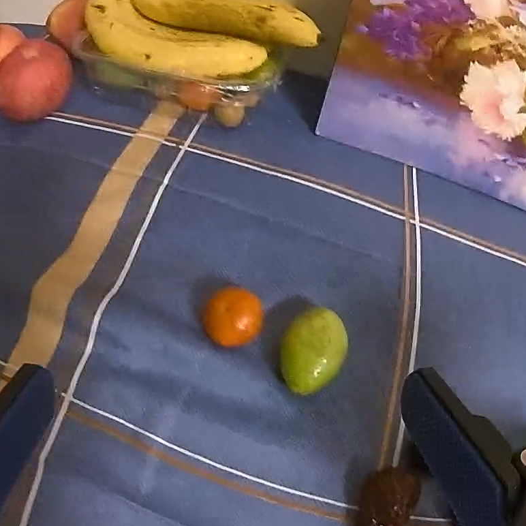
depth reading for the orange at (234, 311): 23.5 cm
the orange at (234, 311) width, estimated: 3.4 cm
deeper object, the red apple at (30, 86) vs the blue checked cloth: the red apple
